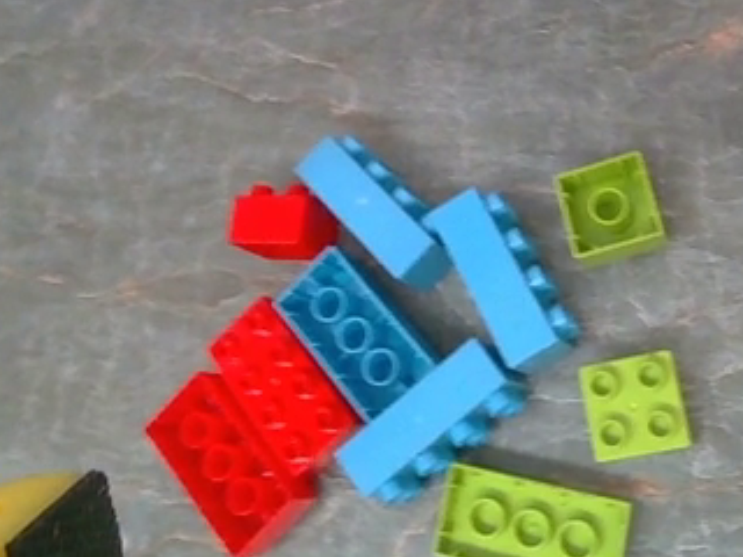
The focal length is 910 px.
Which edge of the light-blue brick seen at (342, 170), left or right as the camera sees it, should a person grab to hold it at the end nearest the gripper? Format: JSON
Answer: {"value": "right"}
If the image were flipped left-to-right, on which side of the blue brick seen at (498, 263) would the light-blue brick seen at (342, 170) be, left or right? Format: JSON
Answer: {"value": "right"}
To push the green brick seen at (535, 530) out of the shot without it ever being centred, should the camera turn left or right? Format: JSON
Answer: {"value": "left"}
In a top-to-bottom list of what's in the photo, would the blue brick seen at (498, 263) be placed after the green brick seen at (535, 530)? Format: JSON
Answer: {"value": "no"}
